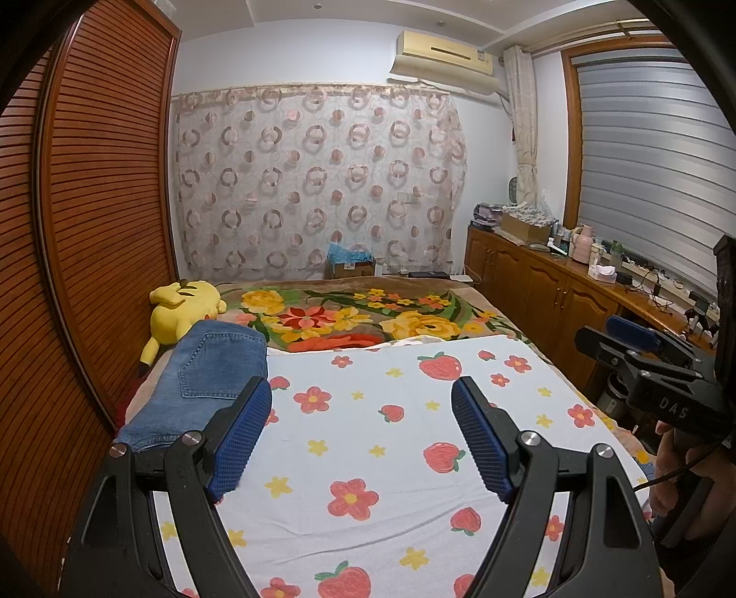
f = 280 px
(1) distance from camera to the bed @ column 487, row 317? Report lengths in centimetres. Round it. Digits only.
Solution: 119
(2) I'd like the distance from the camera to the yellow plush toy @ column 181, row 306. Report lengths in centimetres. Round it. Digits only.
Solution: 86
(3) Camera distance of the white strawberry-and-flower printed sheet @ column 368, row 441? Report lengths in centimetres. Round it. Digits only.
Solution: 32
